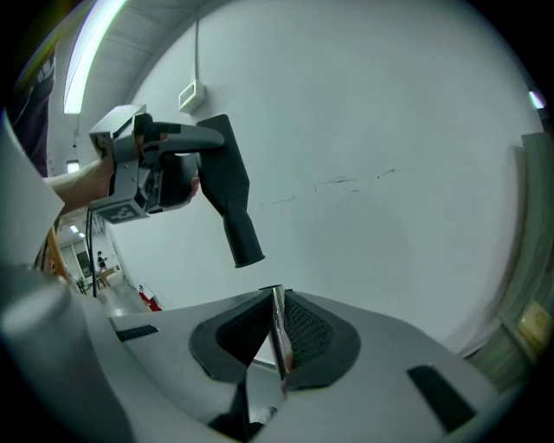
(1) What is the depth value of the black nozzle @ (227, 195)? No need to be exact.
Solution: Relative to the camera, the black nozzle @ (227, 195) sits at a depth of 0.16 m.
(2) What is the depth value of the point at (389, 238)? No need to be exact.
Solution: Relative to the camera, the point at (389, 238) sits at a depth of 0.23 m.
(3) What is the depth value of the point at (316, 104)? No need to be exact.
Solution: Relative to the camera, the point at (316, 104) sits at a depth of 0.22 m.
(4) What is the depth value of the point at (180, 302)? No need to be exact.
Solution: Relative to the camera, the point at (180, 302) sits at a depth of 0.63 m.
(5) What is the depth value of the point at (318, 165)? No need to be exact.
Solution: Relative to the camera, the point at (318, 165) sits at a depth of 0.26 m.
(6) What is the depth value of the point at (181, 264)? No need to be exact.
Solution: Relative to the camera, the point at (181, 264) sits at a depth of 0.50 m.
